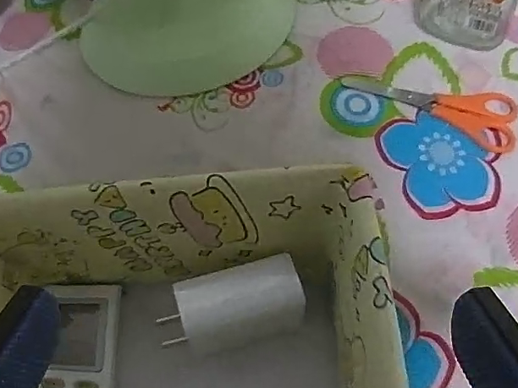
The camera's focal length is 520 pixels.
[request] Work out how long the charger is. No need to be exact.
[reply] Roughly 2 in.
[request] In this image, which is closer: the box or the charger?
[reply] The box.
